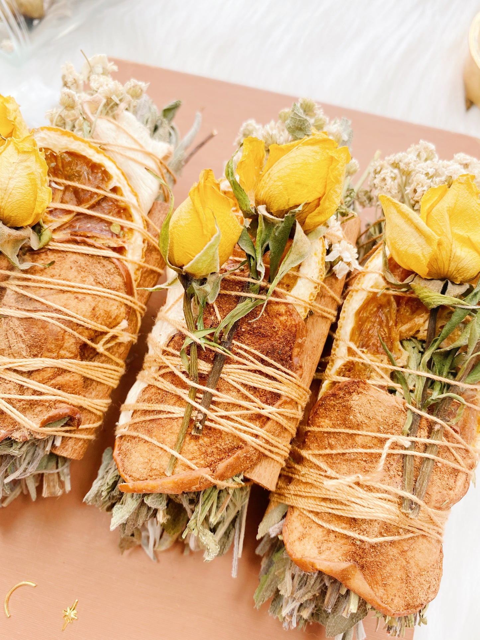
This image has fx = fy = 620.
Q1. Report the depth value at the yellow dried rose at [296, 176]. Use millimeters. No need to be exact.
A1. 167 millimeters

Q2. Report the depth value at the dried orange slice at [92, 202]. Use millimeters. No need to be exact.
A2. 202 millimeters

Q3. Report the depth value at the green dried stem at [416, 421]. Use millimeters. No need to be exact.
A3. 182 millimeters

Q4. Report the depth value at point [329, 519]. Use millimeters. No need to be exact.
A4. 182 millimeters

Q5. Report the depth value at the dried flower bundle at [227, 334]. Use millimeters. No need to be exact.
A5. 182 millimeters

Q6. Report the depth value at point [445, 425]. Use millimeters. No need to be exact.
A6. 179 millimeters

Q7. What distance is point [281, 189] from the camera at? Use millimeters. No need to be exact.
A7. 168 millimeters

